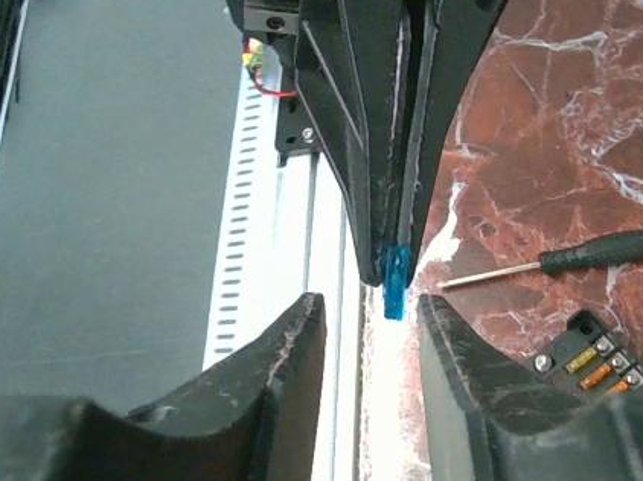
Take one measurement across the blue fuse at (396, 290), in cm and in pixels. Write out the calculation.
Real size ~ 2.1 cm
Edges: (396, 245), (396, 318)
Size in pixels = 318 - 245 = 73 px
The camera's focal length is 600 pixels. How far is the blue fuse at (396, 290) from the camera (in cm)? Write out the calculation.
Distance from the camera = focal length * real size / size in pixels = 600 * 2.1 / 73 = 17.3 cm
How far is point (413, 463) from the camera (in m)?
0.39
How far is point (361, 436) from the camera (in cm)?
40.6
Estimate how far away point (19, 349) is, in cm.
54.1
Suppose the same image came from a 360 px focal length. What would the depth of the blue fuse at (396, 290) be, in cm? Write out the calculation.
Distance from the camera = focal length * real size / size in pixels = 360 * 2.1 / 73 = 10.4 cm
